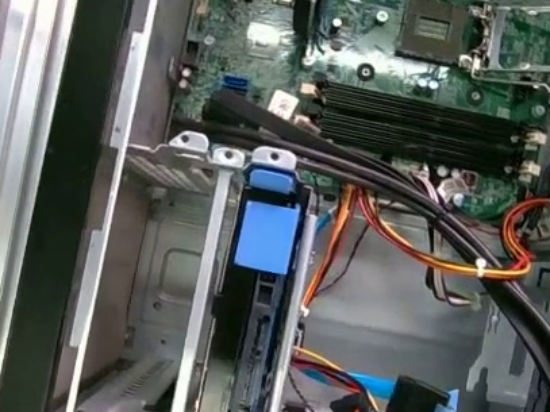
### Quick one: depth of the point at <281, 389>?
21.6 cm

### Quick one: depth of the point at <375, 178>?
28.9 cm

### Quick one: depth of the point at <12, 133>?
37.6 cm

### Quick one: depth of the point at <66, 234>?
19.4 cm

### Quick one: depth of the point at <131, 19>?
20.6 cm

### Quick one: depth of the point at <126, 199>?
30.0 cm

